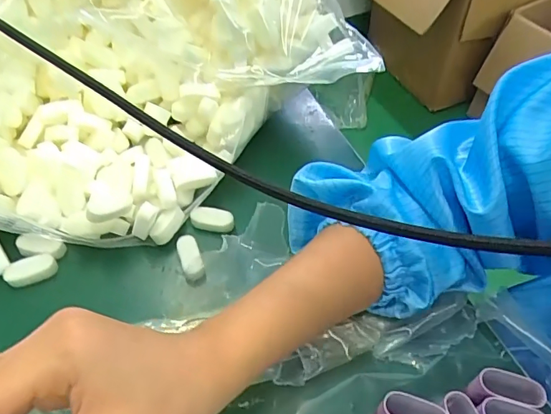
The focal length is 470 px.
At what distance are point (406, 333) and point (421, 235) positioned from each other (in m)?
0.148

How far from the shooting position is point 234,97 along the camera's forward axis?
39.4 centimetres

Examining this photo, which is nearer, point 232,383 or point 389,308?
point 232,383

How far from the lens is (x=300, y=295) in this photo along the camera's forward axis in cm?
25.2

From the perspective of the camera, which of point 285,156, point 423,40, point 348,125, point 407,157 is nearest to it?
point 407,157

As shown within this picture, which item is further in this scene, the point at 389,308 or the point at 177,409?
the point at 389,308

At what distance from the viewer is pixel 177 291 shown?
349 mm

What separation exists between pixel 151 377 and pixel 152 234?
0.521 feet

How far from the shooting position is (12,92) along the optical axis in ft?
1.209

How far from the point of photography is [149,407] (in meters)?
0.198

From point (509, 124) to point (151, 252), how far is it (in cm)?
25.8

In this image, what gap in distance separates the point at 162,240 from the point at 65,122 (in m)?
0.131

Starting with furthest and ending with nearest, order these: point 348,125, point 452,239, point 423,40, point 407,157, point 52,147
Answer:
1. point 348,125
2. point 423,40
3. point 52,147
4. point 407,157
5. point 452,239

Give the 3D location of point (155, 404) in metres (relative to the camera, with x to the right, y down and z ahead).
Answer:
(-0.051, 0.084, 0.200)

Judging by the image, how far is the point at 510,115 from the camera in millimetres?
290

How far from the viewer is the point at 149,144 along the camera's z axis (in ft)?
1.313

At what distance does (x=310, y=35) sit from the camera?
38.2 cm

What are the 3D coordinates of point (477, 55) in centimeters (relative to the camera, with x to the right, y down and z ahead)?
(61.0, -45.6, 141.9)

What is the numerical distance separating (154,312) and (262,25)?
0.236m

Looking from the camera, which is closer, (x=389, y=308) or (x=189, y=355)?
(x=189, y=355)

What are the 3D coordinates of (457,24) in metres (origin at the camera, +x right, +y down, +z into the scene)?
(0.484, -0.486, 1.249)

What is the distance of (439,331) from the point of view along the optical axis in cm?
31.3

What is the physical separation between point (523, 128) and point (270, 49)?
199 mm
